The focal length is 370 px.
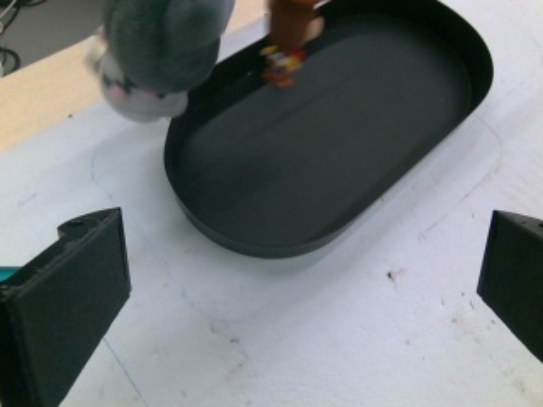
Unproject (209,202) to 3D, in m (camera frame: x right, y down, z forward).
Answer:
(-0.044, -0.001, 0.260)

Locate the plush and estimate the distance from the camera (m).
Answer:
(153, 51), 0.160 m

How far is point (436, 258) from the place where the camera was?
0.263m

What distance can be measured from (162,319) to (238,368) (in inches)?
2.20

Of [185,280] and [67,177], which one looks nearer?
[185,280]

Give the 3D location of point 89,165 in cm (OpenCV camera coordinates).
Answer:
(-13.3, -2.8, 26.6)

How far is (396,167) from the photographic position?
28.8cm

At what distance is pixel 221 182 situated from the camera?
0.267m

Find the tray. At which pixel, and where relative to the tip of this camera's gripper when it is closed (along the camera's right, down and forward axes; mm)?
[246,243], offset (-23, 17, 114)

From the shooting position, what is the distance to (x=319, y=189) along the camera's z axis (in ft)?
0.899

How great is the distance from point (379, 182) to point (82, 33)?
1.217m

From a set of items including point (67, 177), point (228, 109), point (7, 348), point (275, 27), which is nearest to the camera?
point (7, 348)

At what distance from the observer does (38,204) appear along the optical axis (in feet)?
0.823

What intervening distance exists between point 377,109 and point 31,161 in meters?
0.271

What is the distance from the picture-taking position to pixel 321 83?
31.4 centimetres

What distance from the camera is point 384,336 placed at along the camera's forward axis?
238mm

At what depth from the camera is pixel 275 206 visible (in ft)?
0.869

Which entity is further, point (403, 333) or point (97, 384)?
point (403, 333)

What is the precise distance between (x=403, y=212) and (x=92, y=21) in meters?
1.267
